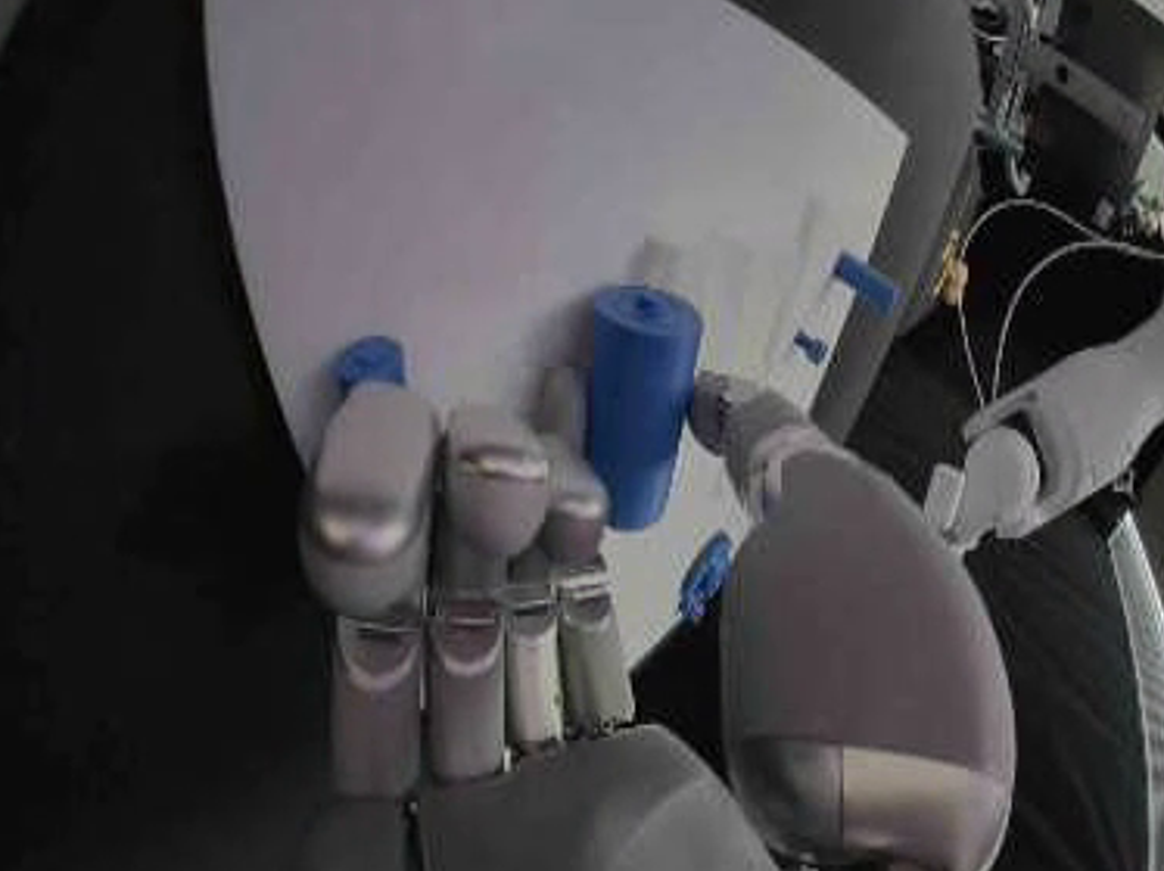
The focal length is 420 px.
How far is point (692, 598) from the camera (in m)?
0.359
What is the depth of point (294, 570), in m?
0.092
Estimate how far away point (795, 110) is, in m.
0.139
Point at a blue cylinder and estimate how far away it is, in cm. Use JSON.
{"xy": [645, 343], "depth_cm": 11.3}
